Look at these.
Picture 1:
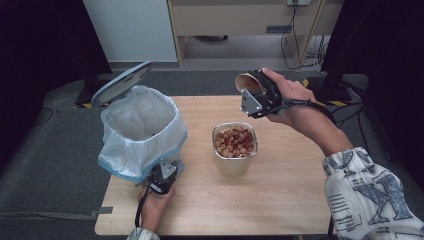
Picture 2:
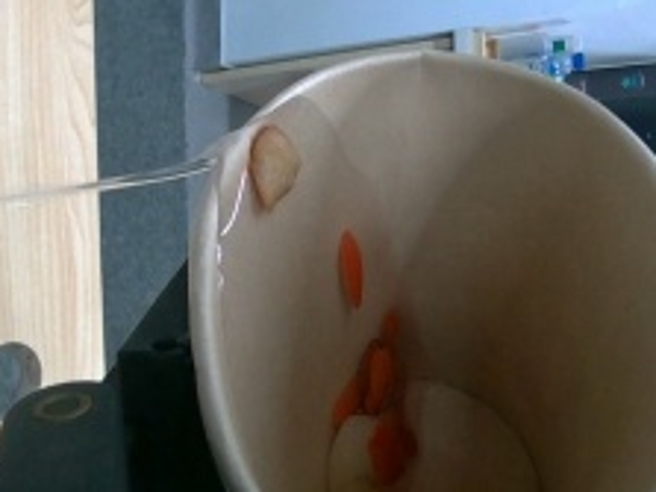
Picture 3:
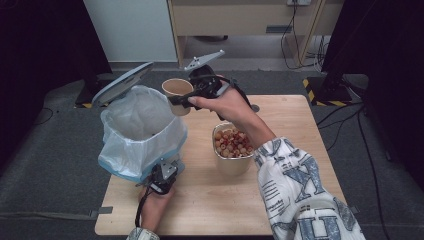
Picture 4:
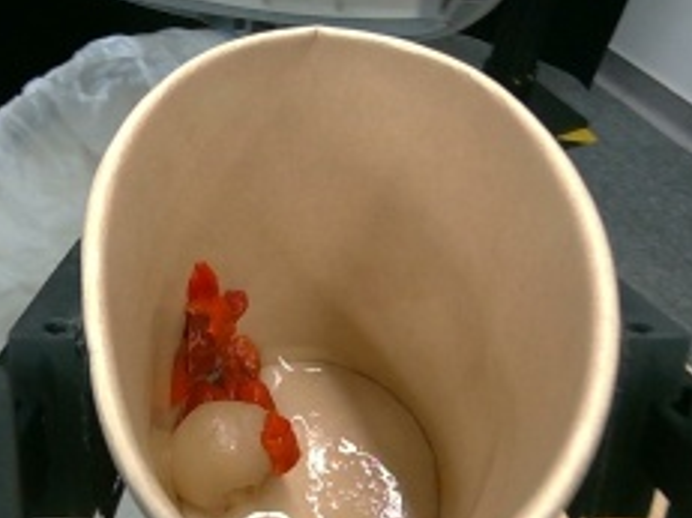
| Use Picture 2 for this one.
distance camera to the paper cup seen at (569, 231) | 9.7 cm |
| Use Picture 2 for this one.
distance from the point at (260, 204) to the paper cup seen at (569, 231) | 4.7 cm |
